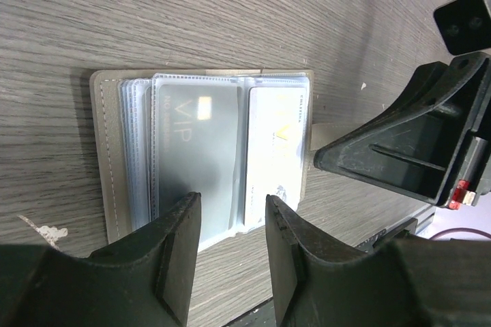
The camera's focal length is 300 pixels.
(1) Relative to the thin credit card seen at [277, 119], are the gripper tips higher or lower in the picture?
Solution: lower
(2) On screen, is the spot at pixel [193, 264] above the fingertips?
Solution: no
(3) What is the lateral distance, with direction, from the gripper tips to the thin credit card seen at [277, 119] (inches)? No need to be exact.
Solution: 1in to the right
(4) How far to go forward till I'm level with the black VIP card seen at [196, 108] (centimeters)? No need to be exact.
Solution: about 3cm
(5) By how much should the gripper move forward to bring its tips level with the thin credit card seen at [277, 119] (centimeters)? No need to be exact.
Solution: about 6cm
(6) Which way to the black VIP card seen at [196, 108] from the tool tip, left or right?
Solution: left
